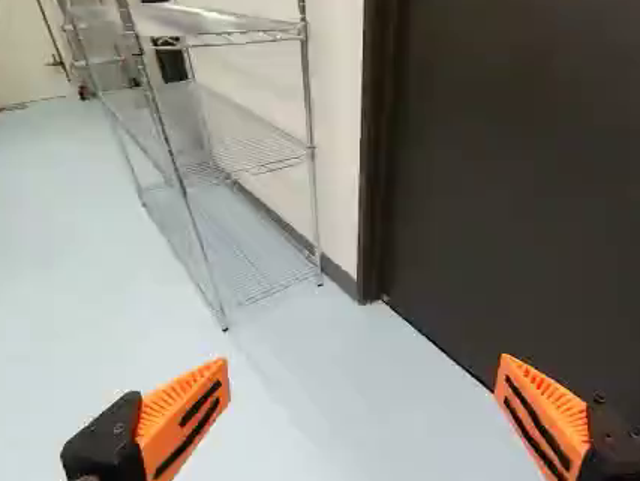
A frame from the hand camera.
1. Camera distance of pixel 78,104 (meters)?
Depth: 4.383 meters.
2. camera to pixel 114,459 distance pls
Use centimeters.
Around 10.9 centimeters.
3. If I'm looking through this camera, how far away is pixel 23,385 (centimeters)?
Its depth is about 111.5 centimeters.
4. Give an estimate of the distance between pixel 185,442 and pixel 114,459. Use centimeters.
Close to 4.0 centimeters.
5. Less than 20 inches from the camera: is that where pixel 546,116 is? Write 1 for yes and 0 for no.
0
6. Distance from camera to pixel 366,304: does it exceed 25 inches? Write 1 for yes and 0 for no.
1
